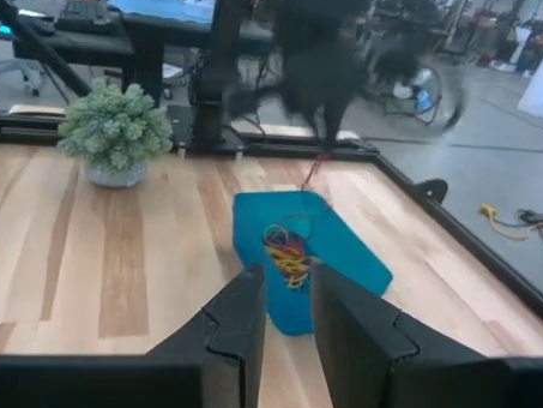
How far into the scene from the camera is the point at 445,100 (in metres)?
5.003

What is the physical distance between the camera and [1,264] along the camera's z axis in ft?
1.302

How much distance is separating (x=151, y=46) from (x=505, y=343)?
1074 millimetres

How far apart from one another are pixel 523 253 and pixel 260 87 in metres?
2.601

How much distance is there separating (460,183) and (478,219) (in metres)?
0.561

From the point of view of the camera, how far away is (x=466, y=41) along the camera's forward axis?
15.141ft

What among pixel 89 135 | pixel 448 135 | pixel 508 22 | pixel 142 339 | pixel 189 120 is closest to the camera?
pixel 142 339

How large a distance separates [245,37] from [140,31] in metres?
0.602

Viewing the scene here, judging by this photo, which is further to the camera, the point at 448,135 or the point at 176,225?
the point at 448,135

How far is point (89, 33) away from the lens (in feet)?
3.540

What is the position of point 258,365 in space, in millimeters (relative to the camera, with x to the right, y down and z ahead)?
(-3, 34, 82)

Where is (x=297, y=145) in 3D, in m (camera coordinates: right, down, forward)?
(0.054, -0.120, 0.817)

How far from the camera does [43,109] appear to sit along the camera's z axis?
0.699 metres

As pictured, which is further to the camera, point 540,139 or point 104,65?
point 540,139

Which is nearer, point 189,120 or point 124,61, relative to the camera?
point 189,120

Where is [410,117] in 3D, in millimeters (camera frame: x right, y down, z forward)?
(1547, -968, 4446)

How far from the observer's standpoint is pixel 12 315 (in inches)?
13.72

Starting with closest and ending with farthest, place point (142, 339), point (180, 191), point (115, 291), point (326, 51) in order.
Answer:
point (326, 51) → point (142, 339) → point (115, 291) → point (180, 191)

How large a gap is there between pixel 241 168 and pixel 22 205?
0.353 metres

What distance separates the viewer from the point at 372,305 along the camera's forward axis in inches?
3.11

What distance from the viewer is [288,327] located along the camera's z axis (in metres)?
0.393

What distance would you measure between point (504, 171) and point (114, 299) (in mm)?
3906

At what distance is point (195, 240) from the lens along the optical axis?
0.502 m
